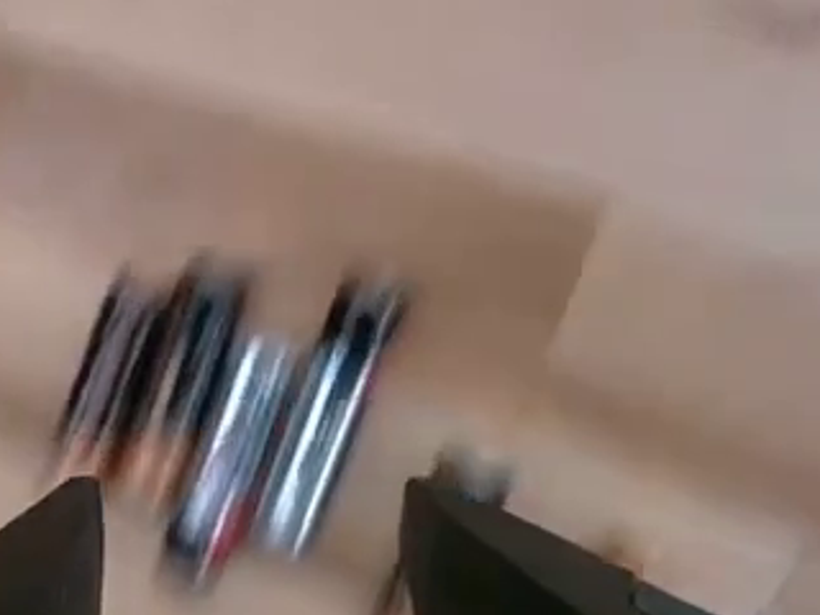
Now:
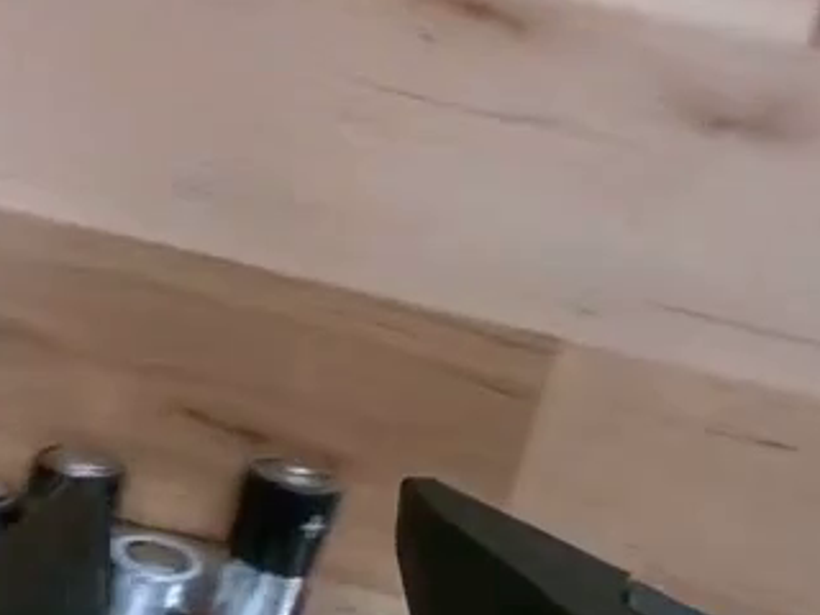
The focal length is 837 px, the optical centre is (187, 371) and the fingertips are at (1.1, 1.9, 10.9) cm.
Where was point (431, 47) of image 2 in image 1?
out of view
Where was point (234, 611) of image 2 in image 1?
[310, 404]
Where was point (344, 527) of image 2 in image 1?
[409, 340]
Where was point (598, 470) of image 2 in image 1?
[631, 318]
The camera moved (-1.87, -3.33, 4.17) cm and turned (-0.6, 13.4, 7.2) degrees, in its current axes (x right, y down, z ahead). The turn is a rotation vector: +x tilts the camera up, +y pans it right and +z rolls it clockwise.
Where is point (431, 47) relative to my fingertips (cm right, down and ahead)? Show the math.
Match in image 1: out of view, so can't triangulate
Depth by eye ≈ 11.1 cm
Right of the camera = (x − centre x) × depth ÷ focal length = (431 − 187) × 11.1 ÷ 837 = 3.2 cm
Down from the camera = (y − centre y) × depth ÷ focal length = (47 − 371) × 11.1 ÷ 837 = -4.3 cm
From the fingertips = (right, down, depth) − fingertips = (3.2, -4.3, 11.1) − (1.1, 1.9, 10.9) = (2.1, -6.2, 0.2) cm
Would closing now pinch that exact spot? no
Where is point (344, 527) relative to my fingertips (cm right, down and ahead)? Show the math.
Match in image 1: (409, 340)
Lens distortion: small
With the camera's turn undone = (409, 340) rotated by (0.6, -13.4, -7.2) degrees = (203, 318)
Shift in y = 318 − 527 = -209 px
Pixels from centre = 318 − 371 = -53 px
Depth = (focal length × move down − pixels from centre × move ahead) ÷ shift = (837 × (-3.33) − (-53) × 4.17) ÷ (-209) = (-2787.21 − (-221.01)) ÷ (-209) = -2566.2 ÷ (-209) = 12.3 cm
Right of the camera = (x − centre x) × depth ÷ focal length = (344 − 187) × 12.3 ÷ 837 = 2.3 cm
Down from the camera = (y − centre y) × depth ÷ focal length = (527 − 371) × 12.3 ÷ 837 = 2.3 cm
From the fingertips = (right, down, depth) − fingertips = (2.3, 2.3, 12.3) − (1.1, 1.9, 10.9) = (1.2, 0.4, 1.4) cm
Would closing now pinch that exact spot? maybe
